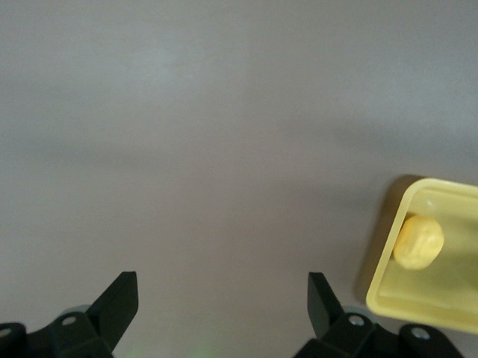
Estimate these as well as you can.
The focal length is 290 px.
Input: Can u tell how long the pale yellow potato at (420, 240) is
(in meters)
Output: It's about 0.089 meters long.
